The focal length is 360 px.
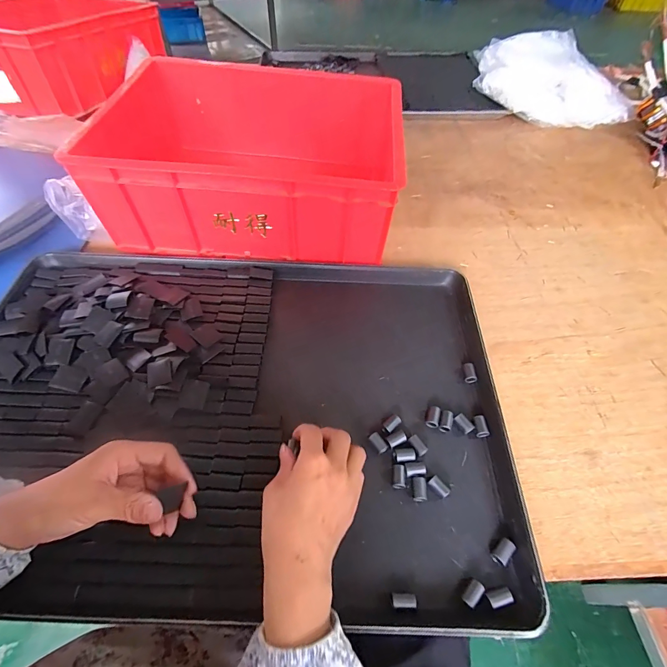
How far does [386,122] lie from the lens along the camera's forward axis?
607mm

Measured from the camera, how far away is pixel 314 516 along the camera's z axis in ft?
0.89

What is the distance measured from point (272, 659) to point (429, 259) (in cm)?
49.3

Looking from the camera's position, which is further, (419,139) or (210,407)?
(419,139)

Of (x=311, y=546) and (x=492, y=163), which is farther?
(x=492, y=163)

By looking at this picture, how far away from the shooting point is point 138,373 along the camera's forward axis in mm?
393

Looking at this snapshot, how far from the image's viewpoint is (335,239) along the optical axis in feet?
1.59

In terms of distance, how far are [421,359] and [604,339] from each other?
0.25 meters

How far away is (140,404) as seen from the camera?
1.236 feet

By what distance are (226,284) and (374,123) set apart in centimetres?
38.7

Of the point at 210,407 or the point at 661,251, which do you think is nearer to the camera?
the point at 210,407

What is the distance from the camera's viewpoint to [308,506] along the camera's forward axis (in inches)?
10.71

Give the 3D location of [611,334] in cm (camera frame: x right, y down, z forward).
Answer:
(37.0, 0.1, 47.3)

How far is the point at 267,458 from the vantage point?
1.164 ft

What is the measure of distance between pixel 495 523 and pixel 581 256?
447mm

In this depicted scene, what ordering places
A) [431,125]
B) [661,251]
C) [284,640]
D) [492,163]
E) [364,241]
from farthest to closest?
1. [431,125]
2. [492,163]
3. [661,251]
4. [364,241]
5. [284,640]

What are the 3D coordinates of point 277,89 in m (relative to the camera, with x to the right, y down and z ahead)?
(-0.091, -0.396, 0.576)

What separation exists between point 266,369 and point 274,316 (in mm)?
78

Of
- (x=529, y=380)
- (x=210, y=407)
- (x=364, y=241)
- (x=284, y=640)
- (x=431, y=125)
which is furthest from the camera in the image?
(x=431, y=125)

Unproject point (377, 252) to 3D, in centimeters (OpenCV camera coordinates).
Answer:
(6.2, -11.3, 49.6)

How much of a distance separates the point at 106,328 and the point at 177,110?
0.42 metres

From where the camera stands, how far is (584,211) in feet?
2.08

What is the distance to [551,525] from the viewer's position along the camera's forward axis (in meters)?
0.34
